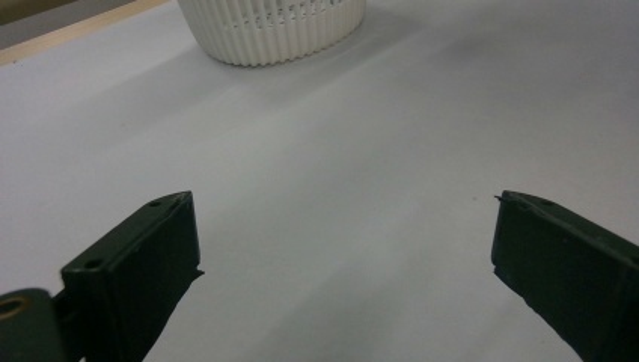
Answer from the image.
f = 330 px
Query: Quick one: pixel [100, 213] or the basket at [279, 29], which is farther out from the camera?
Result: The basket at [279, 29] is farther.
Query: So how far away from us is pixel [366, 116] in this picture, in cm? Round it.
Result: The camera is 22 centimeters from pixel [366, 116].
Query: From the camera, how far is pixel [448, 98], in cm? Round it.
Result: It's 22 centimeters away.
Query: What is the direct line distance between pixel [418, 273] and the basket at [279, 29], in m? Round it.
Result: My estimate is 0.19 meters.
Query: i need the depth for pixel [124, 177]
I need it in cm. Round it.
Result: Around 20 centimeters.
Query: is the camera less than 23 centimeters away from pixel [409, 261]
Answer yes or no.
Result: yes
